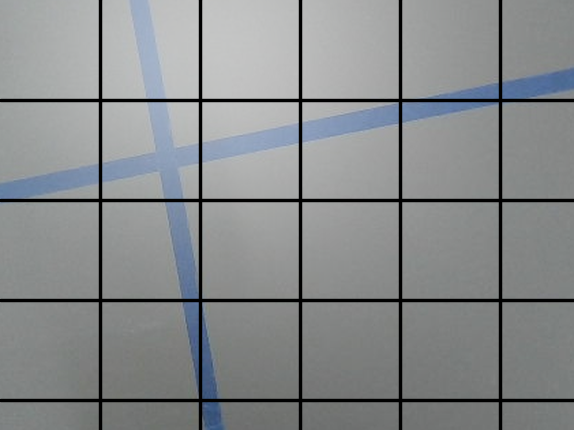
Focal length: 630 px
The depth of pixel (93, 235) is 333 millimetres.
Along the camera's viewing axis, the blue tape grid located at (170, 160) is 327 millimetres out.
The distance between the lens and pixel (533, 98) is 301 millimetres.
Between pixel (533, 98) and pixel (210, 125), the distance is 160 millimetres.
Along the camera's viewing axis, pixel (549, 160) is 300 millimetres out.
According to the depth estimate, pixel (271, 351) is 321 millimetres from the camera.
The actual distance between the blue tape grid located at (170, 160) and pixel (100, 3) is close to 89 millimetres.
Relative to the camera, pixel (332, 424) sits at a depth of 317 millimetres.
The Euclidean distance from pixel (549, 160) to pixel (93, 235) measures 232 millimetres.
